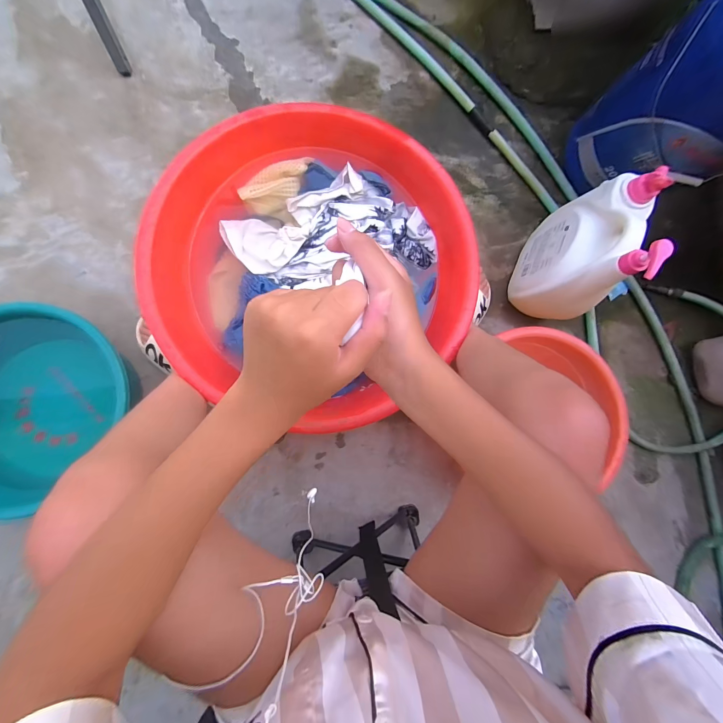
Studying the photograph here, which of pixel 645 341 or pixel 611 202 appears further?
pixel 645 341

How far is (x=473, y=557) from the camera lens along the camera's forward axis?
1.103 ft

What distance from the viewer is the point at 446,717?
202 mm

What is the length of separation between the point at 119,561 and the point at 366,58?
1.054 metres

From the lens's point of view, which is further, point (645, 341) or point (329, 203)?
point (645, 341)

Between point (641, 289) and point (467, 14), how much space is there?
0.806 metres

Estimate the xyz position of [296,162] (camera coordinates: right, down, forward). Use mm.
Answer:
(-128, -393, 604)

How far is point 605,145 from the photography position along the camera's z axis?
68.1 cm

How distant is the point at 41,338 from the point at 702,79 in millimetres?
1207

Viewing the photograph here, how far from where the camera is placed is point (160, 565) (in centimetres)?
21.2

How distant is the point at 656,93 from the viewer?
1.795ft

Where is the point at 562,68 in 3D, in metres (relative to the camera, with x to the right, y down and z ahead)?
(0.494, -0.720, 0.752)

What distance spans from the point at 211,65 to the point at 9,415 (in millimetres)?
872

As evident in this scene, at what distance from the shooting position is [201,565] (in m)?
0.280

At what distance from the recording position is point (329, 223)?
601 mm

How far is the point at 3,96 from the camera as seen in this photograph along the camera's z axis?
67.0 centimetres

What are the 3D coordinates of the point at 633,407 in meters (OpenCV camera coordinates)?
(0.672, 0.113, 0.756)

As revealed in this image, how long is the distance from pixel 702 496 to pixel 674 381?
10.75 inches

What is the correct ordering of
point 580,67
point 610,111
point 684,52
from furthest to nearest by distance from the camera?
point 580,67 > point 610,111 > point 684,52

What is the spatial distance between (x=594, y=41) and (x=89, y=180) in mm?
1186

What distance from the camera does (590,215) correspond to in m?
0.575

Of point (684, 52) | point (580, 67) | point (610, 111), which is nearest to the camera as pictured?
point (684, 52)

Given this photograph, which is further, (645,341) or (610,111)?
(645,341)
